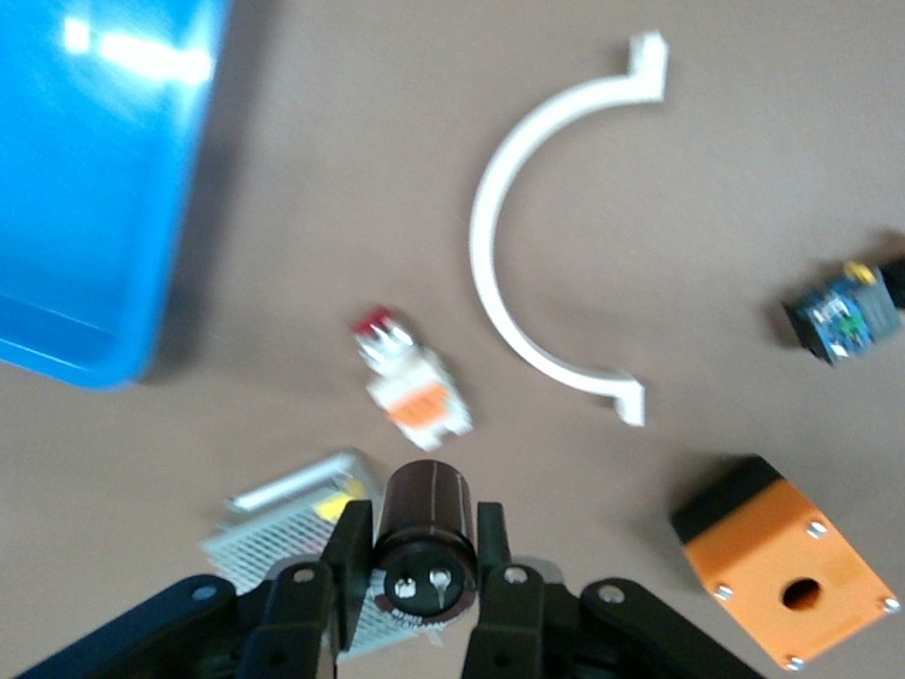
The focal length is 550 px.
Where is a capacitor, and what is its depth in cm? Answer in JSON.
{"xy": [426, 562], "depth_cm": 14.3}
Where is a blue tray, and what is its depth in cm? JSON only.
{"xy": [105, 78], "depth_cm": 28.8}
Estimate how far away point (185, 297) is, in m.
0.322
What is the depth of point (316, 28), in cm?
27.9
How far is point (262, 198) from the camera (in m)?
0.304
